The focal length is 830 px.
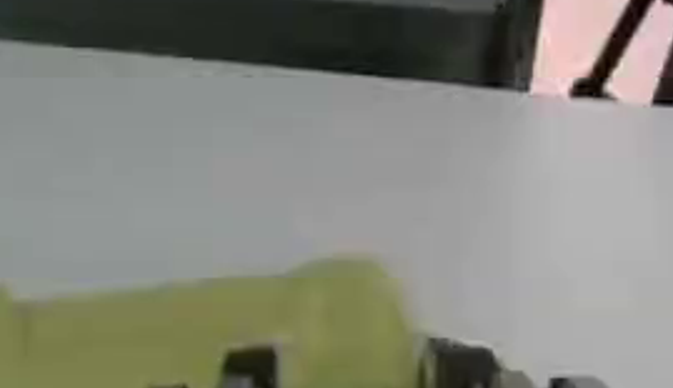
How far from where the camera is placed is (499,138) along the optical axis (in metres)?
0.35

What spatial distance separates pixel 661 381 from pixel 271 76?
0.24 metres

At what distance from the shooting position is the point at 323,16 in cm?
120.0

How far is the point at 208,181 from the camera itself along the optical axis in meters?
0.31

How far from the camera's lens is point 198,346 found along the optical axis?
0.23 metres

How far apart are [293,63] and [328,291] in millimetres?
1028

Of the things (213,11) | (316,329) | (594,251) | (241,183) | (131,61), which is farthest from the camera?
(213,11)

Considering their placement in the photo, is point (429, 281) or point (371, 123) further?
point (371, 123)

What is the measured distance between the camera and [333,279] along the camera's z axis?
9.76 inches

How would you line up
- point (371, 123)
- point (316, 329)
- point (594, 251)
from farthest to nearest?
point (371, 123)
point (594, 251)
point (316, 329)

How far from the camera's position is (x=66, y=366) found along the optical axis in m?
0.22

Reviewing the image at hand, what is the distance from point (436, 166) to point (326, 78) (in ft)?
0.33

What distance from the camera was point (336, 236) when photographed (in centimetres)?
28.2

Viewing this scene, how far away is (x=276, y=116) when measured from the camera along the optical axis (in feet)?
1.20

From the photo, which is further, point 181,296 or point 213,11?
point 213,11

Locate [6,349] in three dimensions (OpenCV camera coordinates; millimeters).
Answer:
(-90, 42, 225)

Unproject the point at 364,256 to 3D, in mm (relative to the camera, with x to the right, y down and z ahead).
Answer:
(9, 20, 271)

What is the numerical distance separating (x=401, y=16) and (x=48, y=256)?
0.97 m

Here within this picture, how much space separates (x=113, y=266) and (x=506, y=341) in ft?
0.41

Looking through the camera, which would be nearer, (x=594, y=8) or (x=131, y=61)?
(x=131, y=61)

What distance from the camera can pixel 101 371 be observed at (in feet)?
0.72

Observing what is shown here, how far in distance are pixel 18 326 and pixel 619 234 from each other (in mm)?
198

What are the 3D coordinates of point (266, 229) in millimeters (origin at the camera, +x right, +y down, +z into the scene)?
(-24, 12, 285)
